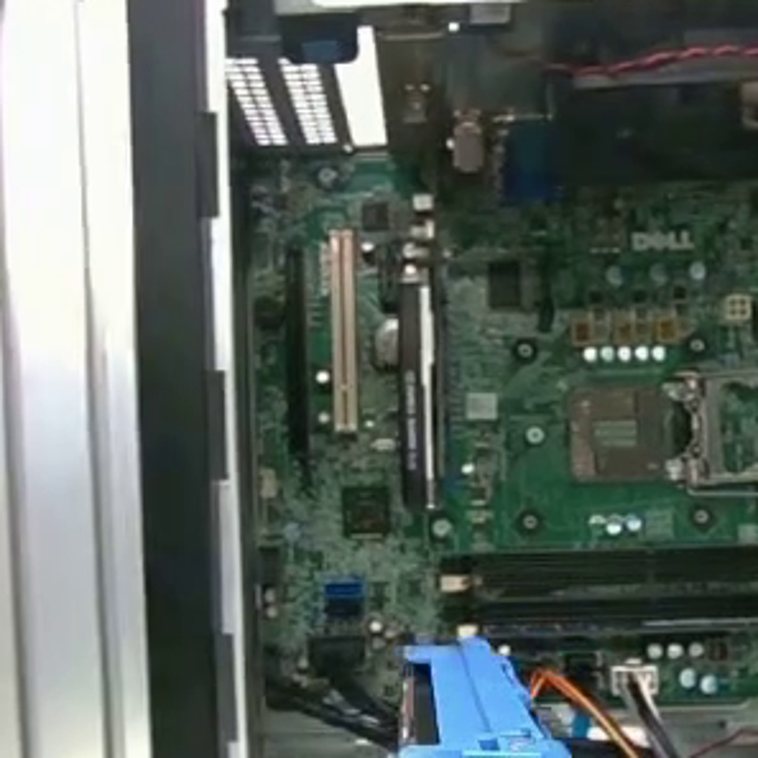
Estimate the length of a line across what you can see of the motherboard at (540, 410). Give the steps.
Actual size: about 20.2 cm
Edges: (536, 665), (544, 203)
Size in pixels = sqrt((544 - 536)^2 + (665 - 203)^2) = 462 px
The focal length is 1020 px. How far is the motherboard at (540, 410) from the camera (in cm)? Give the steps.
Depth = focal length * actual size / size in pixels = 1020 * 20.2 / 462 = 44.6 cm
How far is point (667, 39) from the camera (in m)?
0.302
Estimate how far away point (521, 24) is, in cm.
30.4
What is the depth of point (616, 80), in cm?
29.8
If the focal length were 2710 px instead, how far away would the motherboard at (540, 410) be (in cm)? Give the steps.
Depth = focal length * actual size / size in pixels = 2710 * 20.2 / 462 = 118.5 cm
